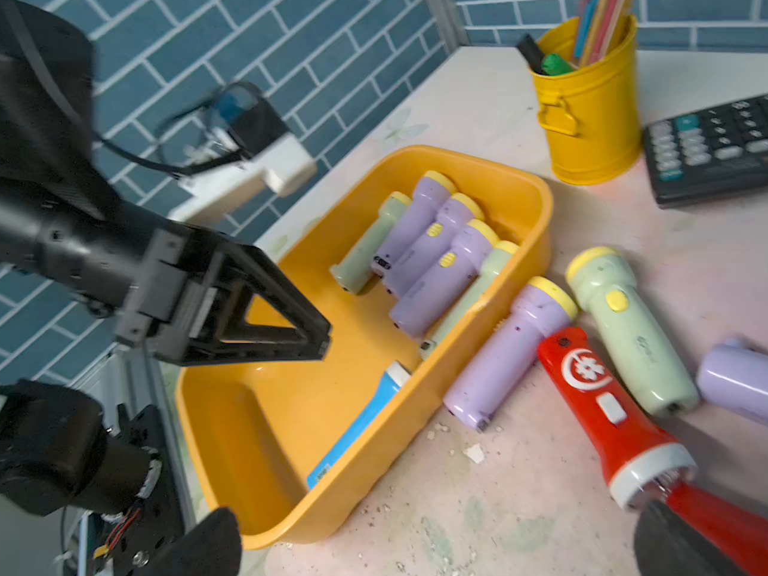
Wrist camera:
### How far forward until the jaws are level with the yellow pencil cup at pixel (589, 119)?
0.328 m ahead.

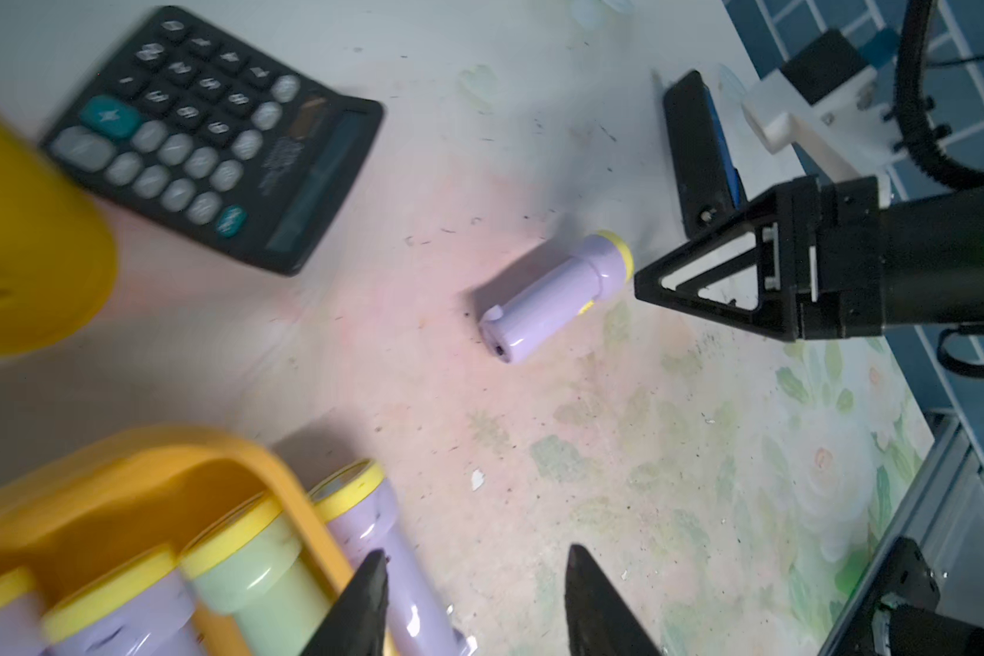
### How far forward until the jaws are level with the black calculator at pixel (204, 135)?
0.174 m ahead.

